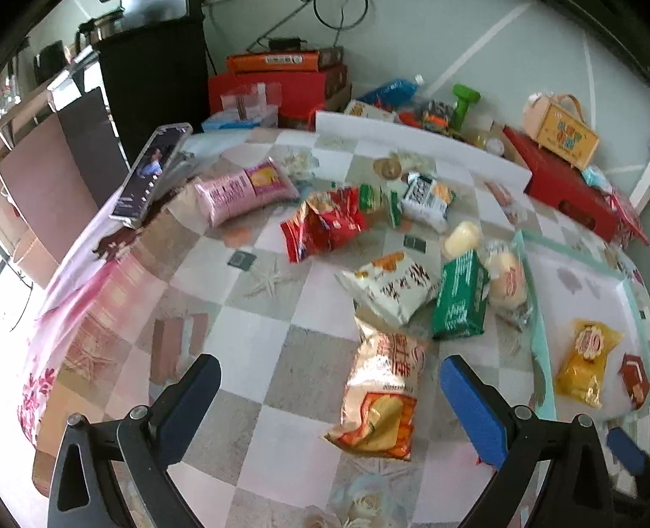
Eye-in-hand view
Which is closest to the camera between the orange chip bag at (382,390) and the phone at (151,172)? The orange chip bag.
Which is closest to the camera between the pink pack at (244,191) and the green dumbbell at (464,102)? The pink pack.
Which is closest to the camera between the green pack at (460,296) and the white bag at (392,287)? The green pack.
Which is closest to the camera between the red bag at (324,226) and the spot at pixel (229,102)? The red bag at (324,226).
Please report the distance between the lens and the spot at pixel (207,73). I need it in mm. 489 mm.
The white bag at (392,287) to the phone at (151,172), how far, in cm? 33.3 cm.
